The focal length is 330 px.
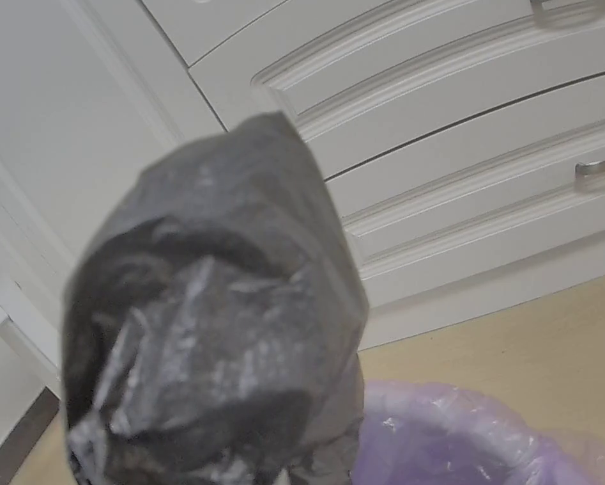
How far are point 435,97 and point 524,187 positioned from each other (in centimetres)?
14.7

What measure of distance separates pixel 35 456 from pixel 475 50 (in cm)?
126.7

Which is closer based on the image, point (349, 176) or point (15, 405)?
point (349, 176)

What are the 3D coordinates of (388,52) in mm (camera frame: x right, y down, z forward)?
(90, -193, 327)

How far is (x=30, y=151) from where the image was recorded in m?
0.396

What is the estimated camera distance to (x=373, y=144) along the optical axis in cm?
37.0

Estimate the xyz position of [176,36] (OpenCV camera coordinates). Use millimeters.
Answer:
(-127, -233, 331)

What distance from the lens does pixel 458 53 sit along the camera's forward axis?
319 mm

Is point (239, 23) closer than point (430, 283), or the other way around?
point (239, 23)

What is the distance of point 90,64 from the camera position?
0.344 metres

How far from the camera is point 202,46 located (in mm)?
336

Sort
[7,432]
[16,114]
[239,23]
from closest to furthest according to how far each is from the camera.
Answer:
[239,23] < [16,114] < [7,432]

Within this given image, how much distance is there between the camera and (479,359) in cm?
38.2

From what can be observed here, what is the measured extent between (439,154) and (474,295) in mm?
197

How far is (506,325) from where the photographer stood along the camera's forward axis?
0.408 m

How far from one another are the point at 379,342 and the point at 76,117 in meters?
0.533

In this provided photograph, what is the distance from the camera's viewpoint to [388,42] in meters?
0.323

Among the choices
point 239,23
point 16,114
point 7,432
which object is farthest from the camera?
point 7,432

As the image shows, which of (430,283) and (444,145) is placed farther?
(430,283)

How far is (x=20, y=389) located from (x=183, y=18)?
42.86 inches

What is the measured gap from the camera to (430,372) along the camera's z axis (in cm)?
39.8

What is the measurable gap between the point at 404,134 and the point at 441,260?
16.2 cm

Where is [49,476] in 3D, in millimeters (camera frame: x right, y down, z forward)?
(-610, 544, 517)
